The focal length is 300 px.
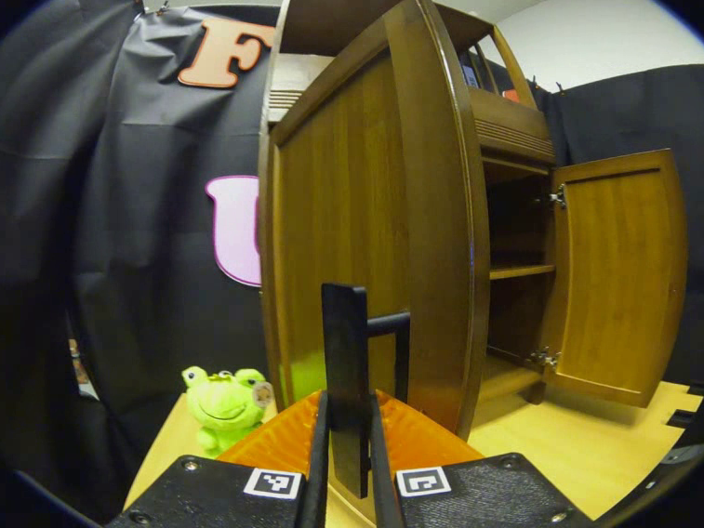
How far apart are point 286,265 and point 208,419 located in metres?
0.317

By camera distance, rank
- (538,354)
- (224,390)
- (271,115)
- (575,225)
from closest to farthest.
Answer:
(271,115) → (224,390) → (575,225) → (538,354)

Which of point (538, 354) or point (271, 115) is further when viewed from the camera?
point (538, 354)

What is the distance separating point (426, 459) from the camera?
73 millimetres

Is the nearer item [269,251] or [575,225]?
[269,251]

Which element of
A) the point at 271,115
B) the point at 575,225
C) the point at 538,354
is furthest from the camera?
the point at 538,354

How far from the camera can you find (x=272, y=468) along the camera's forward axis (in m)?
0.068

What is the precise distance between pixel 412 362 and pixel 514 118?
21.06 inches

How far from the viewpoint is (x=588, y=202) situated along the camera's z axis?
0.405 metres

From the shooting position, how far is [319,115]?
22.5 cm

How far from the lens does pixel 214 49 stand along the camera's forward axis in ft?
1.775

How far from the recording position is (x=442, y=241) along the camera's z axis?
0.118 meters

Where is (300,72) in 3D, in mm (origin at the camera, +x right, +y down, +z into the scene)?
(-67, -289, 316)

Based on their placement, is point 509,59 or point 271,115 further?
point 509,59

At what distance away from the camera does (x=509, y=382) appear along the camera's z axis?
0.525 m

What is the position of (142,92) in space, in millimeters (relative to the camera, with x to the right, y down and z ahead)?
(-482, -447, 444)

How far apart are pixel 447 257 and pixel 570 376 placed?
0.594 m

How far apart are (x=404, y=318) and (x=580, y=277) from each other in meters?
0.506

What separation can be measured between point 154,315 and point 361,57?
0.638 meters

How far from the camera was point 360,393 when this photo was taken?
103mm

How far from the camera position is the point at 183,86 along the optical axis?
52.3cm

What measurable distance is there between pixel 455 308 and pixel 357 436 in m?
0.072

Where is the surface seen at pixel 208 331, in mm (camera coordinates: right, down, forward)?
(-326, 177, 609)
